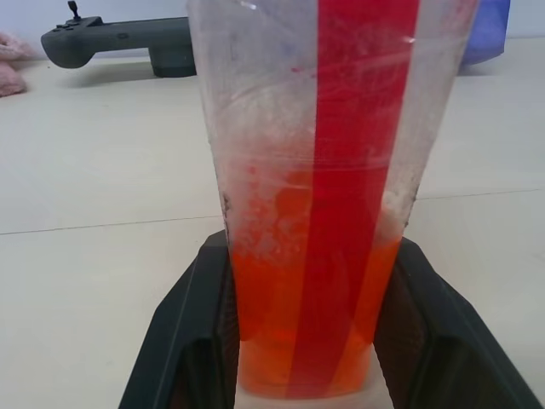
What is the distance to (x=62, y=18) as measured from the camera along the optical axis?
1.335 feet

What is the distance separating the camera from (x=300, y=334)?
72 millimetres

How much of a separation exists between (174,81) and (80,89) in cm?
9.9

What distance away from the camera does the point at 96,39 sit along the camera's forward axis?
338 millimetres

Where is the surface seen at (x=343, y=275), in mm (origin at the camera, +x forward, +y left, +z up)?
(64, -13, -13)

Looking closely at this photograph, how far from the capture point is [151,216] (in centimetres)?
17.7

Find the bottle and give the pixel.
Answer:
(319, 171)

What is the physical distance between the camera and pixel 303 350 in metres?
0.075

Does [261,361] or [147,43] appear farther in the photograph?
[147,43]

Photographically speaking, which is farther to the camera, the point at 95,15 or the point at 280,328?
the point at 95,15

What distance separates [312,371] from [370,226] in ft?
0.134

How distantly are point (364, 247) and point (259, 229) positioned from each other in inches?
0.77

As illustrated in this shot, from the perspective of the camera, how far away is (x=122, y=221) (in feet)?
0.572

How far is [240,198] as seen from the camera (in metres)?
0.061

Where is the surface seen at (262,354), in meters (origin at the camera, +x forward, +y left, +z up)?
(0.078, 0.002, -0.034)

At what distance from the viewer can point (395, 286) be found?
0.068 metres
